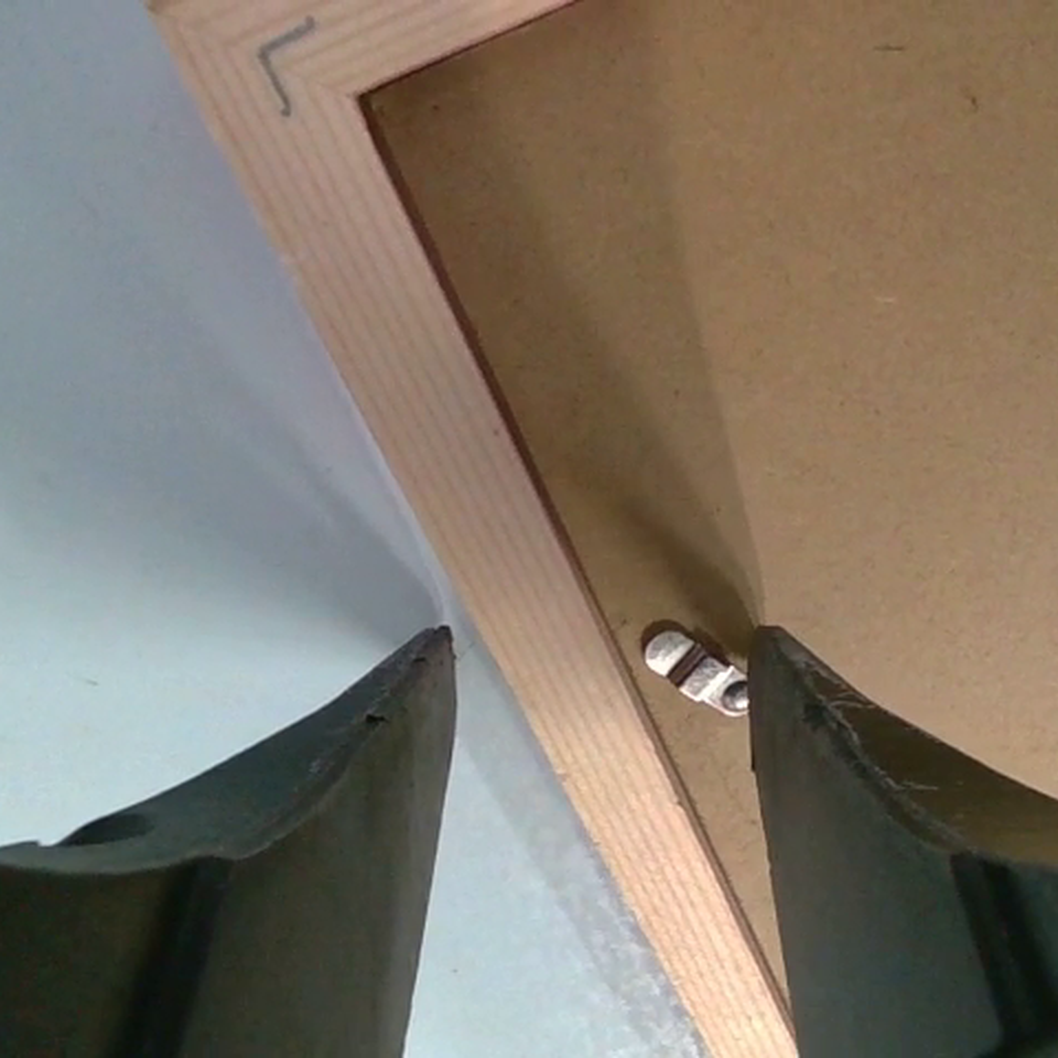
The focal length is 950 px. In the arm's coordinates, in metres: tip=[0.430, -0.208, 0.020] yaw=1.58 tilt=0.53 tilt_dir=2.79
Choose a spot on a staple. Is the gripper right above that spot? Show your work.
Staple: at (265, 54)
Going straight down, the gripper lands at: (596, 646)
Gap right in the picture ~ -0.039 m
Gap up in the picture ~ 0.084 m
Picture right, in the arm's axes = (cos(yaw), sin(yaw)) = (cos(1.58), sin(1.58)) = (-0.009, 1.000)
Picture up, in the arm's axes = (-sin(yaw), cos(yaw)) = (-1.000, -0.009)
Move = gap right * picture right + gap up * picture up = -0.039 * (-0.009, 1.000) + 0.084 * (-1.000, -0.009) = (-0.084, -0.040) m
Target = tip + move = (0.430, -0.208) + (-0.084, -0.040) = (0.346, -0.248) m
Length of the move = sqrt((-0.084)**2 + (-0.040)**2) = 0.093 m
Lined up (within 0.02 m)? 0.093 >= 0.02, so no
